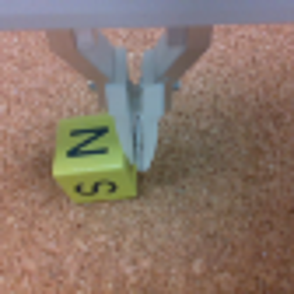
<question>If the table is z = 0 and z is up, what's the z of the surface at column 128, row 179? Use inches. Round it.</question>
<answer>It's 1 in up.</answer>
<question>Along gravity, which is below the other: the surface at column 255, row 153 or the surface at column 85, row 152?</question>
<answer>It's the surface at column 255, row 153.</answer>
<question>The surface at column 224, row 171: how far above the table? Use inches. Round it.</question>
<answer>Its height is 0 in.</answer>
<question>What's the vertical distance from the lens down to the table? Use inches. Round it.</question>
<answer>The camera is at 7 in.</answer>
